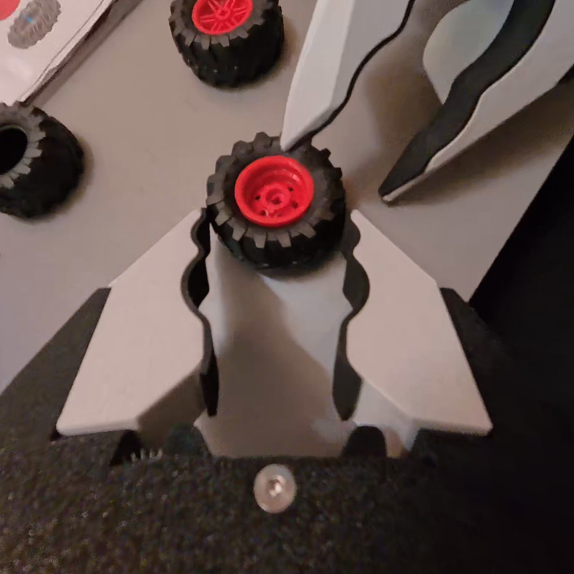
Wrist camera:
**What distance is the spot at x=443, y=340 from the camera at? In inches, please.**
Approximately 3.2 inches.

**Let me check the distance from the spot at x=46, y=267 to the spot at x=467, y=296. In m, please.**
Approximately 0.193 metres.

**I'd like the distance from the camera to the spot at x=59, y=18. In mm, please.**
Approximately 190 millimetres.

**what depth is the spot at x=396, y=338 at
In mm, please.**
Approximately 81 millimetres.

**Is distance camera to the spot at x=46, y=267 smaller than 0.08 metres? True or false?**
False.

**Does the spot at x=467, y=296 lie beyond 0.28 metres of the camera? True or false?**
False.

